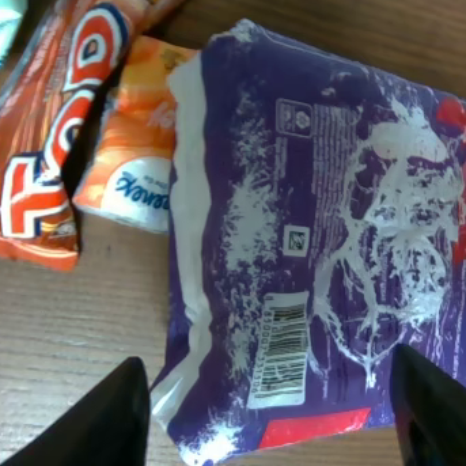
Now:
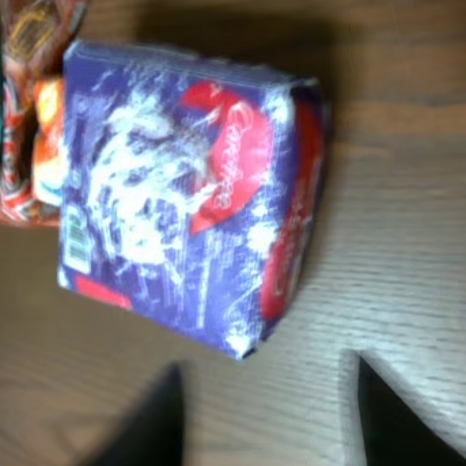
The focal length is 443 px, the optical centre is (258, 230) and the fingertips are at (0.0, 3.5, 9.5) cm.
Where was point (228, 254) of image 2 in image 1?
out of view
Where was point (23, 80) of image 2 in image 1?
[136, 28]
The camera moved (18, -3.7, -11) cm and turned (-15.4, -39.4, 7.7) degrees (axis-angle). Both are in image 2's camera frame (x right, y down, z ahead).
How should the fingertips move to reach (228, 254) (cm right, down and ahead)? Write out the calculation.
In image 1: out of view, so can't triangulate
Depth ≈ 18.4 cm
Right of the camera = (x - centre x) × depth / focal length = (228 - 258) × 18.4 / 443 = -1.2 cm
Down from the camera = (y - centre y) × depth / focal length = (254 - 230) × 18.4 / 443 = 1.0 cm
From the fingertips = (right, down, depth) - fingertips = (-1.2, 1.0, 18.4) - (0.0, 3.5, 9.5) = (-1.2, -2.5, 8.9) cm
If I closed now, would that point be between the fingertips? no
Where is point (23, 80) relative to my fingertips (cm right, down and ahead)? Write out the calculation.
In image 1: (136, 28)
Lens distortion: small
With the camera's turn undone = (136, 28) rotated by (15.4, 39.4, -7.7) degrees = (419, -154)
Parallax in x = 419 - 23 = 396 px
Pixels from centre = 419 - 258 = 161 px
Depth = (focal length × move right - pixels from centre × move ahead) / parallax = (443 × 18 - 161 × (-11)) / 396 = (7974 - (-1771)) / 396 = 9745 / 396 = 24.6 cm
Right of the camera ≈ -13.2 cm
Down from the camera ≈ -8.4 cm
From the fingertips = (right, down, depth) - fingertips = (-13.2, -8.4, 24.6) - (0.0, 3.5, 9.5) = (-13.2, -11.9, 15.1) cm
If I closed now, would that point be between the fingertips? no
